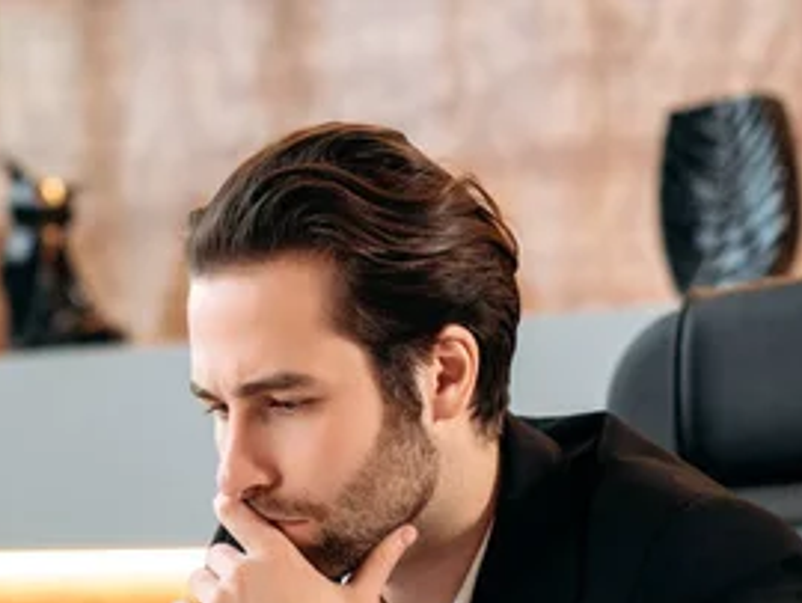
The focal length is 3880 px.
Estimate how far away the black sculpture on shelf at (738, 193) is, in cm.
430.8
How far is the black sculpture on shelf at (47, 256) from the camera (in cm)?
540.8
